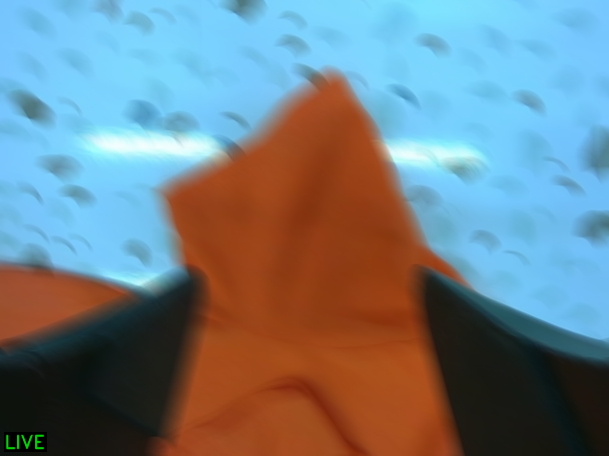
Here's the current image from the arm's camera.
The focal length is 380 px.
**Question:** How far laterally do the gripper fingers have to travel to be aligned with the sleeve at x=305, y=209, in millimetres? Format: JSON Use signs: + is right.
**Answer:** {"right_mm": -3}

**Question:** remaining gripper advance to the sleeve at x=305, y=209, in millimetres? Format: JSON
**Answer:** {"value_mm": 76}

